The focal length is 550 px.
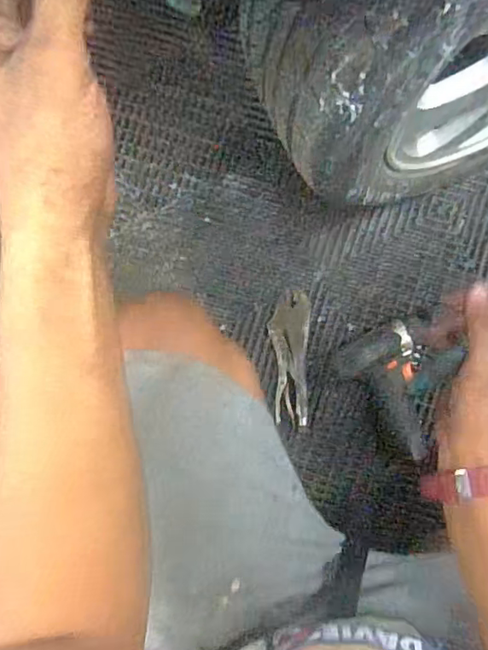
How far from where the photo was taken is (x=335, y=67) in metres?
0.442

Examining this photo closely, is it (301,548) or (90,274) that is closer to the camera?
(90,274)

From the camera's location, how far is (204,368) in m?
0.493

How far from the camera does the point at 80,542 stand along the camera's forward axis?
29.9 centimetres

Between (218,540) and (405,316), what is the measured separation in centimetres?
48.7

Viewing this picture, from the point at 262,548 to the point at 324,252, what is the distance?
0.493 metres

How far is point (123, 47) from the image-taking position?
2.812 feet

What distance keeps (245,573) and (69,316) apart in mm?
294

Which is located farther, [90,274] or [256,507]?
[256,507]

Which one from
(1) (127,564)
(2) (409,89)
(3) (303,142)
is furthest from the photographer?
(3) (303,142)

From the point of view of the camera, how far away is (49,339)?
28.1 cm

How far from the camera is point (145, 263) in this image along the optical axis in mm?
877

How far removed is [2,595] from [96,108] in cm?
24.9

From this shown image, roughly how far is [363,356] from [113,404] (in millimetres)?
533

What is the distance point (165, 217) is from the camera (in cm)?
87.9

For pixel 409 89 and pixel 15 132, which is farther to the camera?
pixel 409 89

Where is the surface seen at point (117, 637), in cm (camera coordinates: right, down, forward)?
(-7.1, 17.7, 30.3)

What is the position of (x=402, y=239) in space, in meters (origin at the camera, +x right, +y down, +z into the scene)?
(0.241, -0.128, 0.831)

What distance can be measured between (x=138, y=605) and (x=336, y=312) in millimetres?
575

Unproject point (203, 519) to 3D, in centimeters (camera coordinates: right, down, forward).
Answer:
(-3.4, 16.7, 46.2)

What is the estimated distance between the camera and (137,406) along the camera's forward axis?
0.463 metres

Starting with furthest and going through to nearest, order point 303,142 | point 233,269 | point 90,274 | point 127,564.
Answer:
point 233,269 → point 303,142 → point 127,564 → point 90,274

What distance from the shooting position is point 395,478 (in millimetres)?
751
